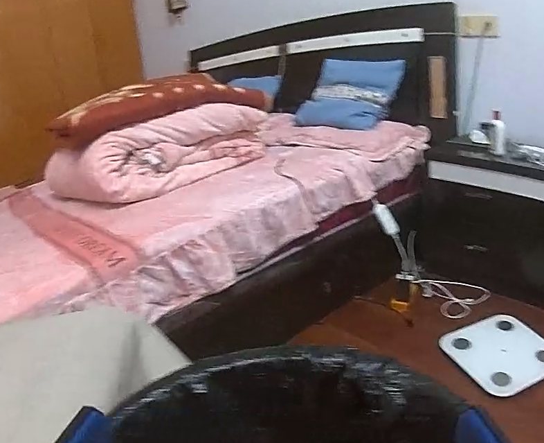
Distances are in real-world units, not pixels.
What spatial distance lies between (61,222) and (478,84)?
155.2cm

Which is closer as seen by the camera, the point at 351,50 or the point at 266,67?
the point at 351,50

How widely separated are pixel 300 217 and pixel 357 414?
0.900m

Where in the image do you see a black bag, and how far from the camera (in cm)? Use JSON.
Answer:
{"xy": [172, 388], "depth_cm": 33.0}

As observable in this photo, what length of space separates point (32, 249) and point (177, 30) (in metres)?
2.410

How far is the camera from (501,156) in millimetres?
1204

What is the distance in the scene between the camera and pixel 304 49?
2026mm

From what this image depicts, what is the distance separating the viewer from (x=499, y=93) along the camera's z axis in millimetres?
1412

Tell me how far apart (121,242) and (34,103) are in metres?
2.646

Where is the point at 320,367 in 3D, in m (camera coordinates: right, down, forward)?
(0.040, 0.121, 0.338)

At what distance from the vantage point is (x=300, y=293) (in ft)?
4.009

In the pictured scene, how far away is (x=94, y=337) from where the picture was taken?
0.467 m

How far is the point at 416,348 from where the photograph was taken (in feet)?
3.623

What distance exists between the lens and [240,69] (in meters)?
2.416

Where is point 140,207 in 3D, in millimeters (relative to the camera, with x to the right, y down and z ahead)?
(-369, -47, 1163)

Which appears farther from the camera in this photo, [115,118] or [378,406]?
[115,118]

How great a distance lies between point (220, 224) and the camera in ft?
3.406
